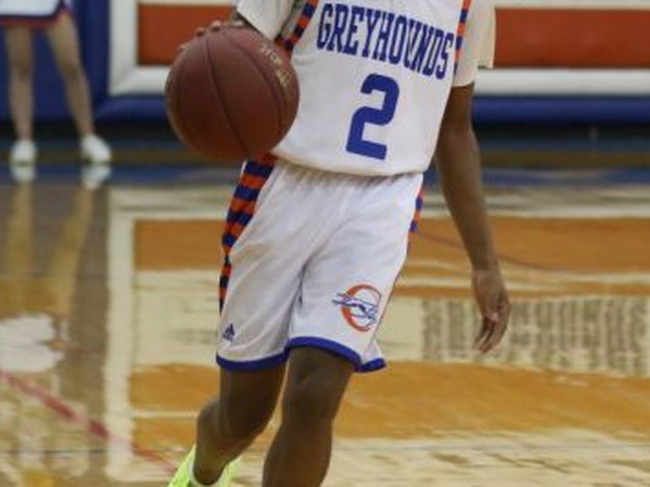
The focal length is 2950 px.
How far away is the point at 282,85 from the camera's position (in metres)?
6.12

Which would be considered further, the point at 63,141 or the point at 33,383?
the point at 63,141

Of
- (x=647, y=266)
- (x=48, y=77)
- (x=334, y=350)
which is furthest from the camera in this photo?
(x=48, y=77)

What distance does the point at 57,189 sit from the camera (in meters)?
17.9

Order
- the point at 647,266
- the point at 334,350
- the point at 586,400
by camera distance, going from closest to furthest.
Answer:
the point at 334,350, the point at 586,400, the point at 647,266

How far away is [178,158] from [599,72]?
3508 millimetres

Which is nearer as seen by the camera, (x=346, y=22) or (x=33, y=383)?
(x=346, y=22)

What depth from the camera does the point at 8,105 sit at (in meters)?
21.9

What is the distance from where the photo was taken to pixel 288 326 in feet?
20.7

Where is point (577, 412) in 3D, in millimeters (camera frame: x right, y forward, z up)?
(821, 9556, -551)

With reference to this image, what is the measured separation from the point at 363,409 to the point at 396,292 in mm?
3106

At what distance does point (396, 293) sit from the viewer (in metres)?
12.7

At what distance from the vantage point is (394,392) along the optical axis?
32.8 ft

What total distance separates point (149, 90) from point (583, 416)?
12.7 m

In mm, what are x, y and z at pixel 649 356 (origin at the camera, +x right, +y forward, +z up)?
(1202, 10891, -419)

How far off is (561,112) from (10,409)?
13.2m

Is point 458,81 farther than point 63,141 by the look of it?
No

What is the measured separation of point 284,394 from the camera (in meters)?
6.27

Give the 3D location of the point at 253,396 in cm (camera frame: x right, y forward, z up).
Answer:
(-15, 641, -33)

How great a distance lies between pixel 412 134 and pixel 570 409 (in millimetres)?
3350

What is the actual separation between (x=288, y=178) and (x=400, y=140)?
0.86ft

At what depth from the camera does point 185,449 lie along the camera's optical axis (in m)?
8.81

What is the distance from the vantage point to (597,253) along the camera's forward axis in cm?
1451
